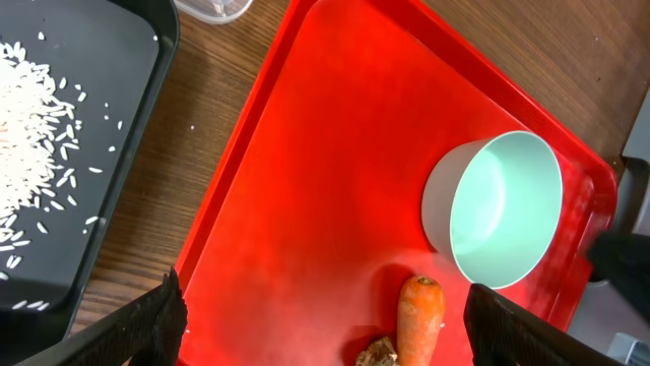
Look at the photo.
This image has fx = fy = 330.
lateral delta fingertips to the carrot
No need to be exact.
Maybe 7 cm to the right.
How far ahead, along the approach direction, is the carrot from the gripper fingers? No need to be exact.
11 cm from the fingertips.
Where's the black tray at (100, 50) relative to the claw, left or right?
Left for the black tray.
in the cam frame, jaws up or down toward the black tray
Up, in its own frame.
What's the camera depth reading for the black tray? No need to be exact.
The black tray sits about 17 cm away.
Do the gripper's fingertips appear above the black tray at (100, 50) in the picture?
No.
